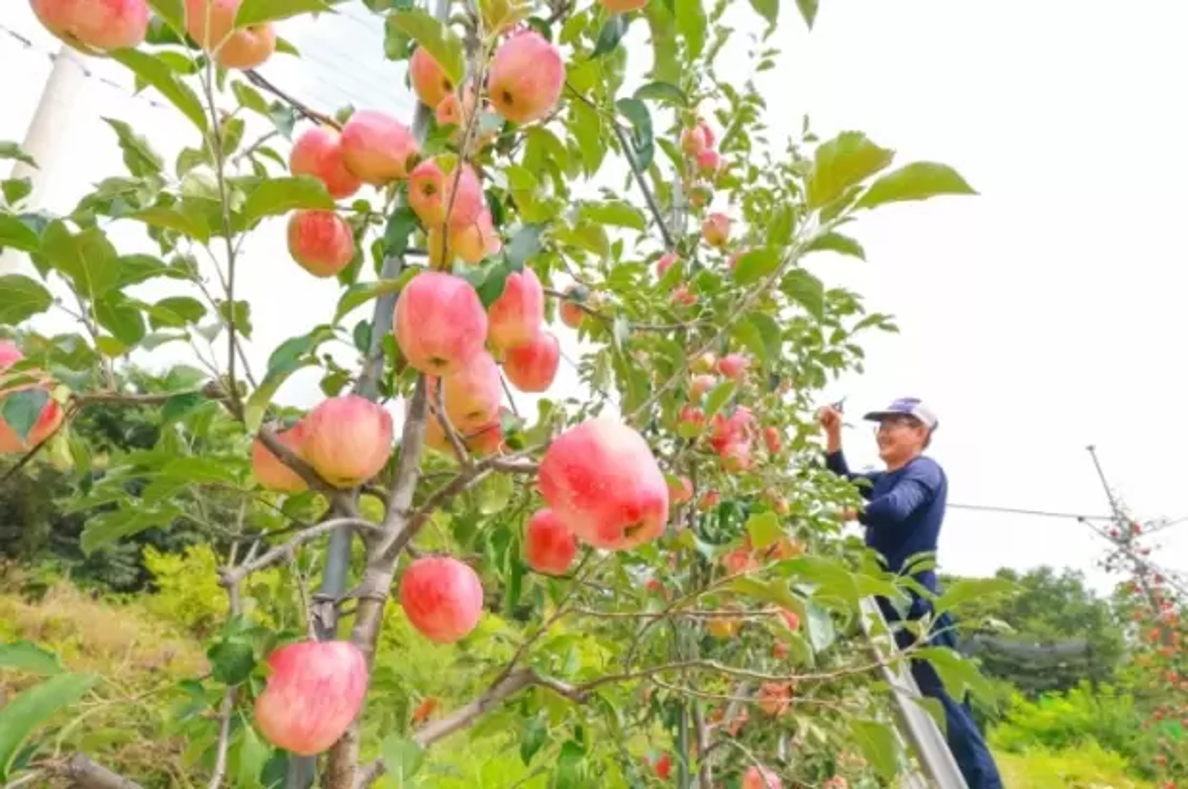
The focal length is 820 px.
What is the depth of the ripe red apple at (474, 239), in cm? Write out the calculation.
Edges: (453, 257), (495, 227)
Real size ≈ 4.3 cm
Size in the image = √((495 − 453)² + (257 − 227)²) = 52 px
Depth = focal length × real size ÷ size in the image = 820 × 4.3 ÷ 52 = 67.8 cm
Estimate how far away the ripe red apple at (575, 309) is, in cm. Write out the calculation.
Edges: (576, 284), (571, 328)
Real size ≈ 6.3 cm
Size in the image = √((576 − 571)² + (328 − 284)²) = 44 px
Depth = focal length × real size ÷ size in the image = 820 × 6.3 ÷ 44 = 117.4 cm
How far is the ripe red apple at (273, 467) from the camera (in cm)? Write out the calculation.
Edges: (298, 420), (298, 492)
Real size ≈ 6.1 cm
Size in the image = 492 − 420 = 72 px
Depth = focal length × real size ÷ size in the image = 820 × 6.1 ÷ 72 = 69.5 cm
